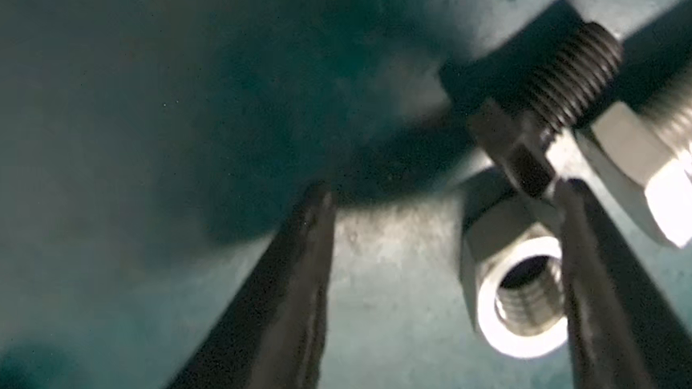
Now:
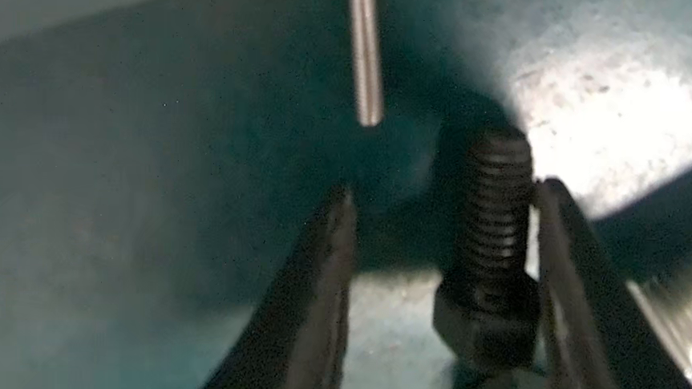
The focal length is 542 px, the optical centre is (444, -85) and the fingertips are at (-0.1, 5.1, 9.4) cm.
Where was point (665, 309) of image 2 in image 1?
[652, 122]
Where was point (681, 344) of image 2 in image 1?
[668, 145]
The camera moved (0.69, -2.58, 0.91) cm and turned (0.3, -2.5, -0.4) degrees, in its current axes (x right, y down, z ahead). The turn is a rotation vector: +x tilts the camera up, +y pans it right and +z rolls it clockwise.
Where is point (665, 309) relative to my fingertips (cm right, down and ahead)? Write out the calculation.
Match in image 1: (652, 122)
Lens distortion: small
Without the rotation = (652, 122) rotated by (-0.3, 2.5, 0.4) degrees = (679, 131)
Parallax in y = 131 - 309 = -178 px
Pixels from centre = 131 - (-85) = 216 px
Depth = (focal length × move down - pixels from centre × move ahead) / parallax = (542 × (-2.58) - 216 × 0.91) / (-178) = (-1398.36 - 196.56) / (-178) = -1594.92 / (-178) = 9.0 cm
Right of the camera ≈ 3.7 cm
Down from the camera ≈ 6.1 cm
Offset = (right, down, depth) - fingertips = (3.7, 6.1, 9.0) - (-0.1, 5.1, 9.4) = (3.8, 1.0, -0.4) cm
If I closed now, would that point be between the fingertips? maybe
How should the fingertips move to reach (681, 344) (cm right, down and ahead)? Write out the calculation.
Match in image 1: (668, 145)
Lens distortion: small
Without the rotation = (668, 145) rotated by (-0.3, 2.5, 0.4) degrees = (695, 155)
Parallax in y = 155 - 344 = -189 px
Pixels from centre = 155 - (-85) = 240 px
Depth = (focal length × move down - pixels from centre × move ahead) / parallax = (542 × (-2.58) - 240 × 0.91) / (-189) = (-1398.36 - 218.4) / (-189) = -1616.76 / (-189) = 8.6 cm
Right of the camera ≈ 3.8 cm
Down from the camera ≈ 6.4 cm
Offset = (right, down, depth) - fingertips = (3.8, 6.4, 8.6) - (-0.1, 5.1, 9.4) = (3.9, 1.3, -0.8) cm
If I closed now, would that point be between the fingertips? maybe
